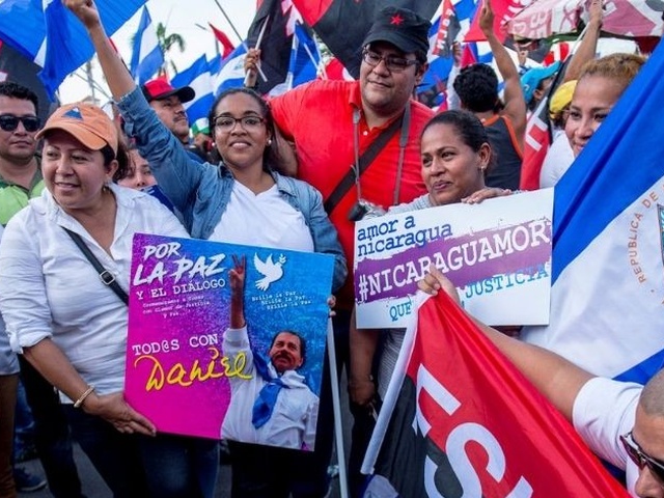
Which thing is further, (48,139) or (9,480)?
(9,480)

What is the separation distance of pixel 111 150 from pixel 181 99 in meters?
2.58

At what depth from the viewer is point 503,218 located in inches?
87.2

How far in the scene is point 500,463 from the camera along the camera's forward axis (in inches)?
70.4

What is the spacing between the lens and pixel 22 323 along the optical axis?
233 cm

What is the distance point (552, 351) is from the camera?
6.74 ft

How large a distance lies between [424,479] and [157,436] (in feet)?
3.53

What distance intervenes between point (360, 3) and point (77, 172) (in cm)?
191

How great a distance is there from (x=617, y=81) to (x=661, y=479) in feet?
4.73

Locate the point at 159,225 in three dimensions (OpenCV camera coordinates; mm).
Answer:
(-673, -91, 2606)

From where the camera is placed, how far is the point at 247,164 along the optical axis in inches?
107

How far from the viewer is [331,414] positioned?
298cm

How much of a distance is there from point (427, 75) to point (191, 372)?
778 centimetres

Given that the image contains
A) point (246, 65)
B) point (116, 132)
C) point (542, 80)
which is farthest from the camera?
point (542, 80)

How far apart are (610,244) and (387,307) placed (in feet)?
2.73

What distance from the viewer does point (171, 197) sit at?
106 inches

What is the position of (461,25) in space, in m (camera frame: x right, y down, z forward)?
(1.71, -2.96, 8.83)

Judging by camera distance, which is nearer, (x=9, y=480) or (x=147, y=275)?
(x=147, y=275)

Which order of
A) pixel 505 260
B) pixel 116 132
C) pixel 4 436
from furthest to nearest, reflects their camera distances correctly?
pixel 4 436 > pixel 116 132 > pixel 505 260

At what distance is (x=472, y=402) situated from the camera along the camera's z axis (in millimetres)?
1894

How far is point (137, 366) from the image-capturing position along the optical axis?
2.39m

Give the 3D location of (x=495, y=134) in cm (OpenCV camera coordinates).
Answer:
(103, -72, 419)
